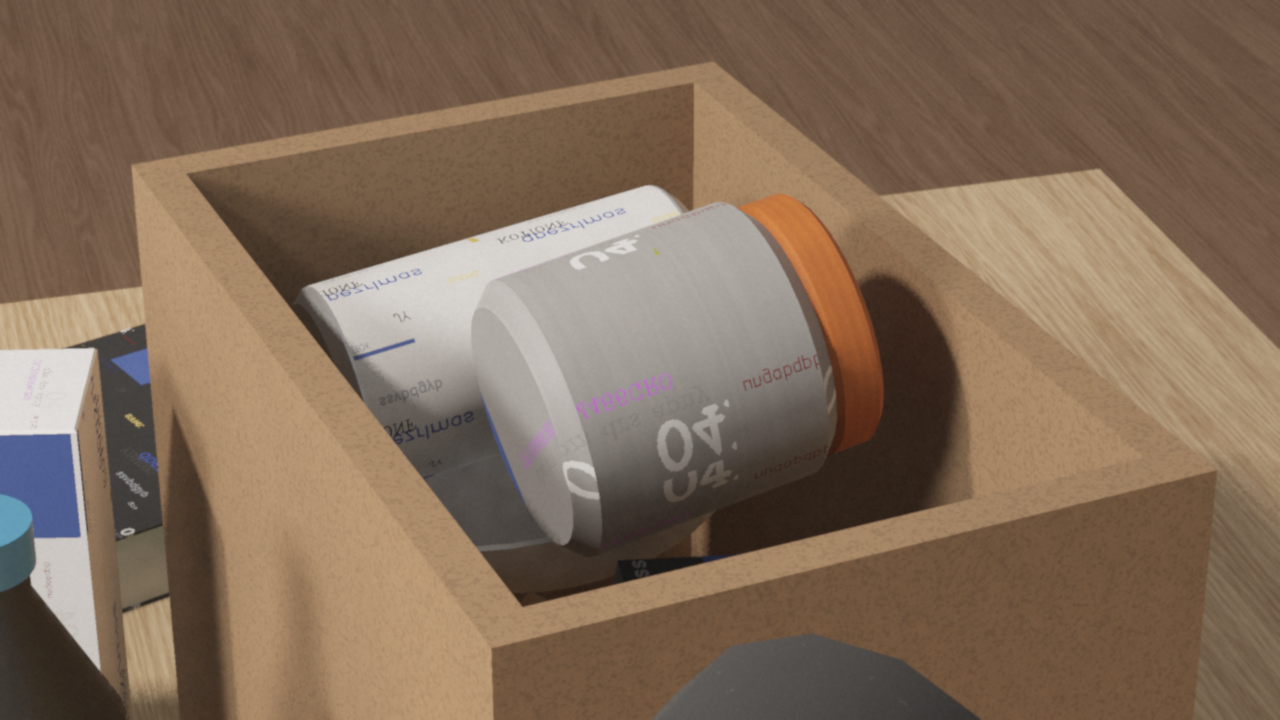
Question: how far away is the jar at 676,370 from the camera in this shot
Answer: 84.2 centimetres

Question: The point at 1009,644 vs the point at 563,581, which is nearer the lens?
Answer: the point at 1009,644

Question: Can you tell how much farther the camera is from the point at 775,512 than from the point at 554,662?
Answer: 29.7 centimetres

Question: Looking at this photo, what's the depth of the point at 565,592?
Answer: 109.0 centimetres

Question: need distance the jar at 676,370 to the point at 554,662
Answer: 13.3 centimetres

Question: Need depth of the point at 131,445 from the camera.
Answer: 119.1 centimetres

Question: Depth estimate for the point at 157,522, please.
Answer: 114.0 centimetres

